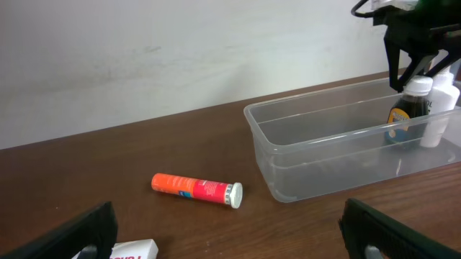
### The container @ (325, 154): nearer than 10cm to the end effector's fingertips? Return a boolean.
false

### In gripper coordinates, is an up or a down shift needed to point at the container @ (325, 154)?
down

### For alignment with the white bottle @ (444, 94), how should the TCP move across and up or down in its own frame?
right 29.6cm, down 2.5cm

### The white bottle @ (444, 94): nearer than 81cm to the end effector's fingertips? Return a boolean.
true

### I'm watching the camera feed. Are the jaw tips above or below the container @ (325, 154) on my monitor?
below

